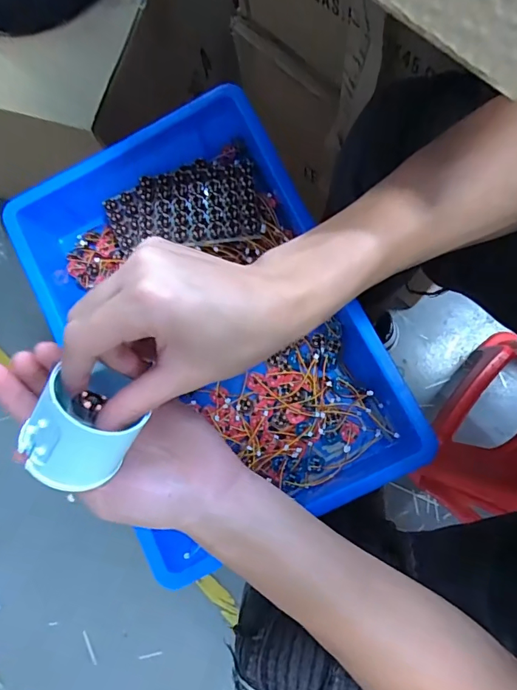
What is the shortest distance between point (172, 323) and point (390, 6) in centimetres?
16.8

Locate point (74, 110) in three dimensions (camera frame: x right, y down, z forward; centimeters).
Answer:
(-23.5, -30.0, 58.9)

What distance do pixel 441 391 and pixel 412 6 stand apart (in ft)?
2.82

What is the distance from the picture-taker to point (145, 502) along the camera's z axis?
0.812 ft

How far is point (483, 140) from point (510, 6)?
83 mm

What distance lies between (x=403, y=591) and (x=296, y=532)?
8.1cm

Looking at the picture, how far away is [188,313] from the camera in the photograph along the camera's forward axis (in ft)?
0.67

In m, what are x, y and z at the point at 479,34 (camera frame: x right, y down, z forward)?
(0.090, -0.126, 0.182)

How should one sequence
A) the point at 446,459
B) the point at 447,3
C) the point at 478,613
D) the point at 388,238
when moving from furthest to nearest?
the point at 446,459
the point at 478,613
the point at 388,238
the point at 447,3

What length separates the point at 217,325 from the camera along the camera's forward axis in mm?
214

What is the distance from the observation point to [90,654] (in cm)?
95.0

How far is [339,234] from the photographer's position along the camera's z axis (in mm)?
252

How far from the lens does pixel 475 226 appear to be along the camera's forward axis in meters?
0.26

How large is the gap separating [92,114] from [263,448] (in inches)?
18.66

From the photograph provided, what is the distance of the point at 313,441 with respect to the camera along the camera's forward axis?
0.48m

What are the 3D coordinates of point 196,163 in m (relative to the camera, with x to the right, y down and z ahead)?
(-0.072, -0.212, 0.530)

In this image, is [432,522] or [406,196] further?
[432,522]

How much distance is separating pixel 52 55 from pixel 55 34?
3.3 centimetres

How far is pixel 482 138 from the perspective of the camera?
251 mm

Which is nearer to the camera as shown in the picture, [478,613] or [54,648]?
[478,613]

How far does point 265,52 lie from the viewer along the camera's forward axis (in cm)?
57.4

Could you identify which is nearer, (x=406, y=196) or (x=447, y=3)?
(x=447, y=3)

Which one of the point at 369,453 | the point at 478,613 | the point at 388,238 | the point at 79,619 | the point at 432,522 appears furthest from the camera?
the point at 79,619
